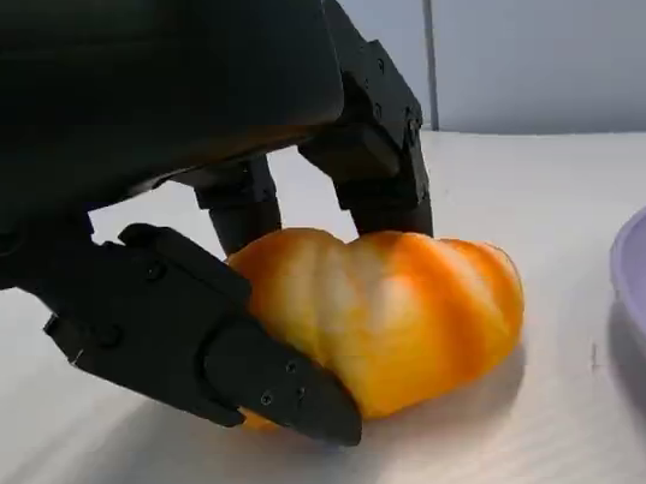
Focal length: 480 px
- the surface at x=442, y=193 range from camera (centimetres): 29.6
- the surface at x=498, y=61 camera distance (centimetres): 39.0
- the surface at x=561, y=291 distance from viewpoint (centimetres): 18.0
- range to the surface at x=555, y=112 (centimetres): 38.9
